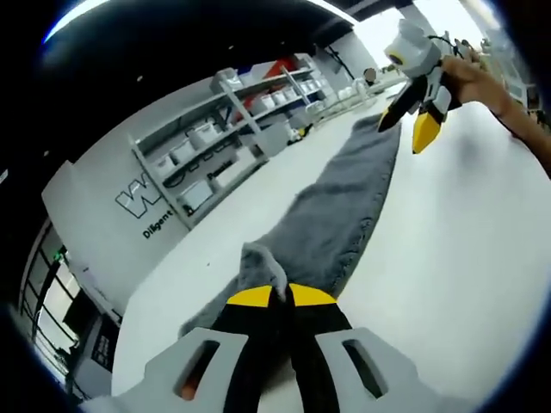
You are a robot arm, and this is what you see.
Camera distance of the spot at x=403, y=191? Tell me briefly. I'd estimate 0.20 m.
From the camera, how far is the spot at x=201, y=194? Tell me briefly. 2.18 m or so.
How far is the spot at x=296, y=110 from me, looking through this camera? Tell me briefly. Depth: 3.76 m.
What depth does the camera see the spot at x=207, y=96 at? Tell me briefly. 2.64 m.
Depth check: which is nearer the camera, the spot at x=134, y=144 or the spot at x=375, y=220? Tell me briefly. Going with the spot at x=375, y=220.
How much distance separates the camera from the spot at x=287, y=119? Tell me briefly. It's 3.67 m away.
